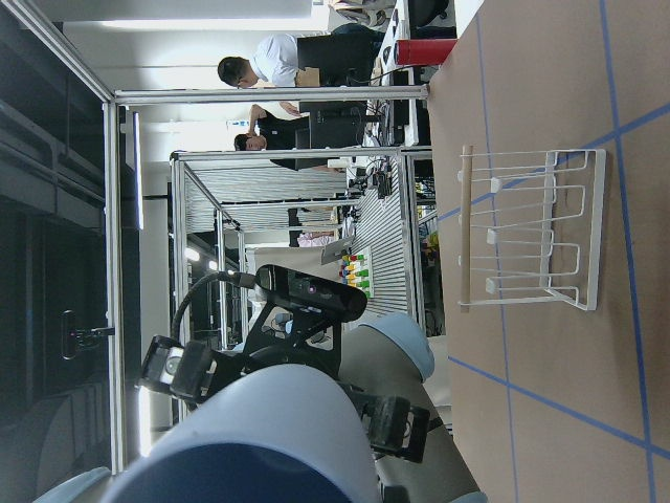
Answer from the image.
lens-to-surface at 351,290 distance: 37.1 cm
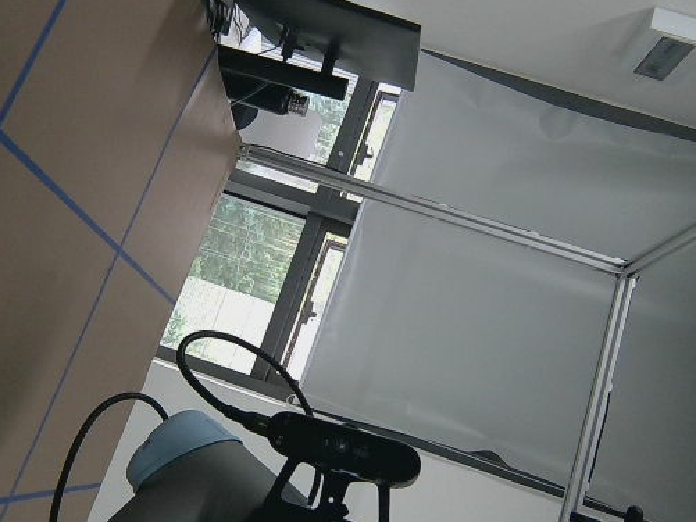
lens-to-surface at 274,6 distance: 103.0 cm
